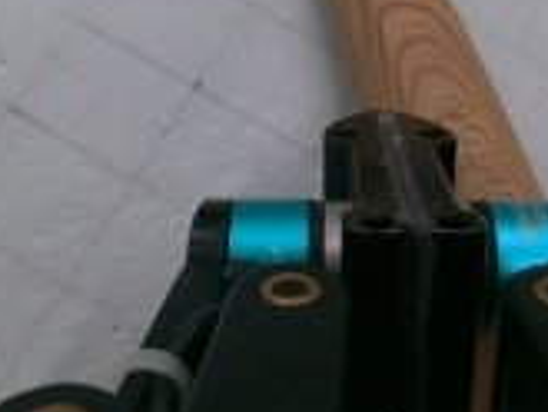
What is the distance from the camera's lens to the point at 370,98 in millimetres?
110

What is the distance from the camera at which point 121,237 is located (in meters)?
0.118

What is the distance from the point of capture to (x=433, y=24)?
0.348 ft

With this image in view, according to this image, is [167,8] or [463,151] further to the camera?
[167,8]

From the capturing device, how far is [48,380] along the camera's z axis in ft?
0.366

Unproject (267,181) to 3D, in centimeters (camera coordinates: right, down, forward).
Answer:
(-0.1, -0.4, 12.3)

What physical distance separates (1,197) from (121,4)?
0.039 m

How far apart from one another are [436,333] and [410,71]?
40mm

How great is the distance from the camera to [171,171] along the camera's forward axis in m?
0.121

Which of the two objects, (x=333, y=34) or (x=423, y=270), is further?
(x=333, y=34)

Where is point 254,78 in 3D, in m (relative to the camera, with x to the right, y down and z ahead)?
(-0.003, -0.023, 0.127)

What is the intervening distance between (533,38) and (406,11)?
0.040 m

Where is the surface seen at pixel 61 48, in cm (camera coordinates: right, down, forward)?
(-3.6, -2.7, 12.4)

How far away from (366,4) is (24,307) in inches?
2.89

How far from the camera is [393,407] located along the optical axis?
8.1cm

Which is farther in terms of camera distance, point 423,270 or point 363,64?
point 363,64

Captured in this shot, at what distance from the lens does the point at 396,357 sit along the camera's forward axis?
0.262 feet

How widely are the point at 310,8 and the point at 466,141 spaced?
0.048 meters

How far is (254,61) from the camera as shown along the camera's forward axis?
128mm

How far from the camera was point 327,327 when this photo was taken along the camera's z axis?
66mm
